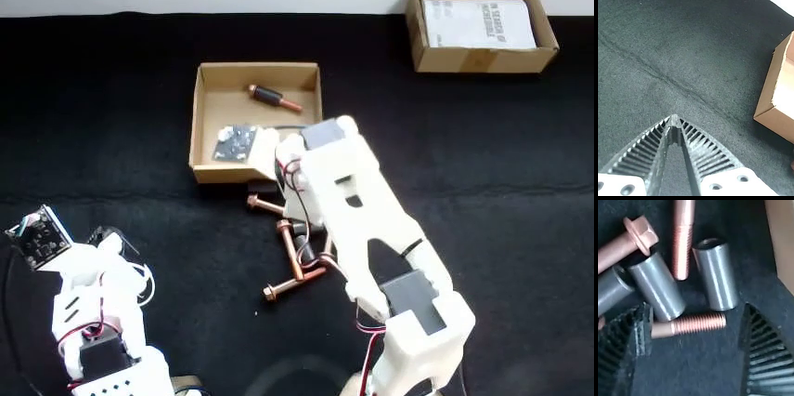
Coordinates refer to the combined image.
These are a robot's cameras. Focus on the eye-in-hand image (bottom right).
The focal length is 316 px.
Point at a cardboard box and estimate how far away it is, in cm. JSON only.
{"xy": [789, 206], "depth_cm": 13.0}
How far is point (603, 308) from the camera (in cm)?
16.9
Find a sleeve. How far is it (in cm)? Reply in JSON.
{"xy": [717, 274], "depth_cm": 16.6}
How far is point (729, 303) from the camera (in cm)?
17.3
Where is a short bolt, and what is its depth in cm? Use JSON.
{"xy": [688, 323], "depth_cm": 18.2}
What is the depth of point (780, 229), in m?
0.15
